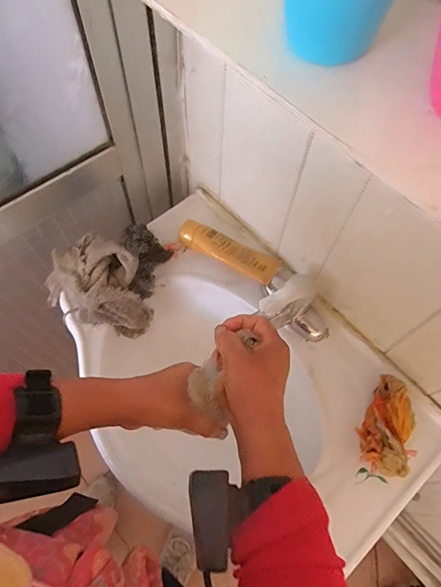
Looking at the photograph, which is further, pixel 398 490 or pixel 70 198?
pixel 70 198

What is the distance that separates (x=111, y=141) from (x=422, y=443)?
2.148ft

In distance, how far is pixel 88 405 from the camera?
1.166 feet

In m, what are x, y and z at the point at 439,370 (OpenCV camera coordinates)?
(0.299, 0.106, 0.547)

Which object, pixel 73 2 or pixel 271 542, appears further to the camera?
pixel 73 2

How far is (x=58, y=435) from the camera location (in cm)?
33.9

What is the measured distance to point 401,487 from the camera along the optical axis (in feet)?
1.823

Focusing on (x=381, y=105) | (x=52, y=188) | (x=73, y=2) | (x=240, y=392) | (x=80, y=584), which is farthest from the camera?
(x=52, y=188)

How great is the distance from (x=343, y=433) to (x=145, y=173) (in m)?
0.549

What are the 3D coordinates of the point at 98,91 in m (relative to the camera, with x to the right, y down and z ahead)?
(-0.169, -0.280, 0.553)

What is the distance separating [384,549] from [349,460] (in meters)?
0.874

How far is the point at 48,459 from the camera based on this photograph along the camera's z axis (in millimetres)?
324

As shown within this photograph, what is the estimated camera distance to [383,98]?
0.932ft

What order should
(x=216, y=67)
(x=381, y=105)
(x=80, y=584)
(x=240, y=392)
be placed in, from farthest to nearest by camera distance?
(x=216, y=67), (x=240, y=392), (x=381, y=105), (x=80, y=584)

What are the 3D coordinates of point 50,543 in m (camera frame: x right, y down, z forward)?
(-0.122, 0.179, 0.286)

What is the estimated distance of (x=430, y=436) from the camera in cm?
58.4

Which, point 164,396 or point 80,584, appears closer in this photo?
point 80,584

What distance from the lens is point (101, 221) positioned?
2.435 ft

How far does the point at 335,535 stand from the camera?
0.526 m

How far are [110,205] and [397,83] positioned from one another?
55.9cm

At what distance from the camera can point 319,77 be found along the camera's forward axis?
11.32 inches

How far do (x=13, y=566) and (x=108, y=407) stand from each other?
0.191m

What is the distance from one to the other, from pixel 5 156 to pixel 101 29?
0.205 metres
